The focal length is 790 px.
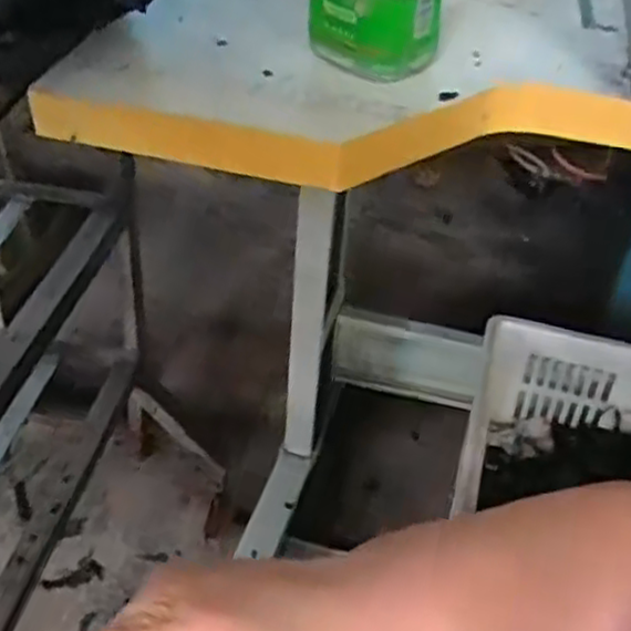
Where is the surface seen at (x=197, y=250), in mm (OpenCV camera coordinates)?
(-188, -104, 1260)

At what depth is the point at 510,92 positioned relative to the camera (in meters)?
0.542

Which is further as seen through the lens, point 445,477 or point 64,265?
point 445,477

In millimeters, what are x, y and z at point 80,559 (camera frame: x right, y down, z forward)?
(-314, 326, 1083)

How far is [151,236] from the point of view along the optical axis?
1.243 meters

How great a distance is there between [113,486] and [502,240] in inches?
40.86

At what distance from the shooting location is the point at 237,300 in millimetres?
1327

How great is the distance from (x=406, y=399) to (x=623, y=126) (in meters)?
0.705

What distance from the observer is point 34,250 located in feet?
3.098

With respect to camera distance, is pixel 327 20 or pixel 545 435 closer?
pixel 327 20

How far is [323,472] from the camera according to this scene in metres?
1.334

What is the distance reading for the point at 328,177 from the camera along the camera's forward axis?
518mm

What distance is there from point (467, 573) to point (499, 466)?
0.779m

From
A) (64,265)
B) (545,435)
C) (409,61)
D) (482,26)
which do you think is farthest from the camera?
(545,435)

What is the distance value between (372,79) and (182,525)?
78.1 cm

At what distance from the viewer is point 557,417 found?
1.088m

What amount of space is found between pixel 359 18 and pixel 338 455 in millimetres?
884

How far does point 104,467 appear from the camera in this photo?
1.126 metres

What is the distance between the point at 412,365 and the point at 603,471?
300 millimetres

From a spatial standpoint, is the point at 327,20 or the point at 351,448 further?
the point at 351,448

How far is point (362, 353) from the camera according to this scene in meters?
1.154

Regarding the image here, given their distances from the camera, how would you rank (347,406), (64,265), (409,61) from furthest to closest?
(347,406) → (64,265) → (409,61)

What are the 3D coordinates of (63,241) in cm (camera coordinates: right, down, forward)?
(-29.3, -8.6, 92.2)
